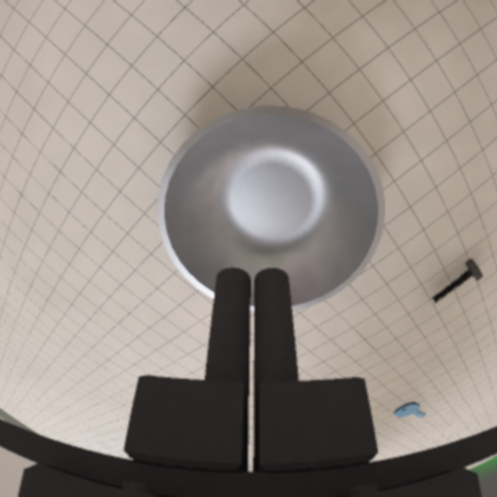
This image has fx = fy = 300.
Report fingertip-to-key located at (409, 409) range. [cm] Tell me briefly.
The gap is 27.1 cm.
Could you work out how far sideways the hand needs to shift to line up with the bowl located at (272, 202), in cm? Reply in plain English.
0.9 cm to the right to line up with the bowl located at (272, 202).
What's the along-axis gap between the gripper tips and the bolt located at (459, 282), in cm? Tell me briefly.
The bolt located at (459, 282) is 4.3 cm ahead.
